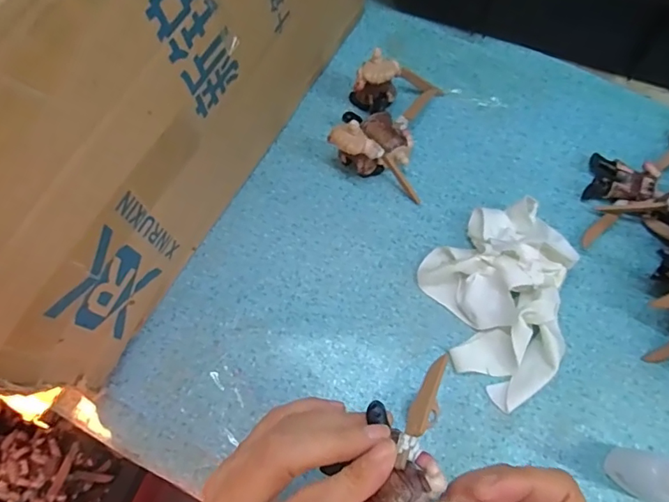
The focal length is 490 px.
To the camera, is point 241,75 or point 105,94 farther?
point 241,75

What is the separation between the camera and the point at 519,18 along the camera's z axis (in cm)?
41.8

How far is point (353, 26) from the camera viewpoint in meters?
0.423

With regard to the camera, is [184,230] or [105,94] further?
[184,230]

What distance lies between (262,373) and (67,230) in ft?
0.507

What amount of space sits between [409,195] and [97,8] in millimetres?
237

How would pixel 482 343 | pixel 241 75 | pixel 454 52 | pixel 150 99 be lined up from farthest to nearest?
pixel 454 52
pixel 482 343
pixel 241 75
pixel 150 99

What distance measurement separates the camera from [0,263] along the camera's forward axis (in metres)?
0.200

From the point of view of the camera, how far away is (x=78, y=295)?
25.3 centimetres

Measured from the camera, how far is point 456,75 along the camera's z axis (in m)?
0.405

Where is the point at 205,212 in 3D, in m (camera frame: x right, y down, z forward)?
(-0.089, -0.026, 0.347)

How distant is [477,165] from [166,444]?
0.295m

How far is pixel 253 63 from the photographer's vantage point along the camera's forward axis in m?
0.304

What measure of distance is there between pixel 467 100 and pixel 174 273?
0.866 feet

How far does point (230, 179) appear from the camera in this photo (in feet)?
1.171

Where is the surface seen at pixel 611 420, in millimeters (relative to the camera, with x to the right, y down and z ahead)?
(181, 111, 311)

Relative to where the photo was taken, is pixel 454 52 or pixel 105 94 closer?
pixel 105 94

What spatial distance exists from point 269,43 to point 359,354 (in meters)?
0.208

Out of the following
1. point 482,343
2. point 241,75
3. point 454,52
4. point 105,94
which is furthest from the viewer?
point 454,52

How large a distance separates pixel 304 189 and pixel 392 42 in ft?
0.516

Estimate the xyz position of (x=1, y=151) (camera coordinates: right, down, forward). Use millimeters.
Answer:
(-116, -35, 178)

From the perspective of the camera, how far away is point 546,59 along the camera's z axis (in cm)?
40.1

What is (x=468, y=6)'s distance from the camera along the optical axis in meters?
0.419
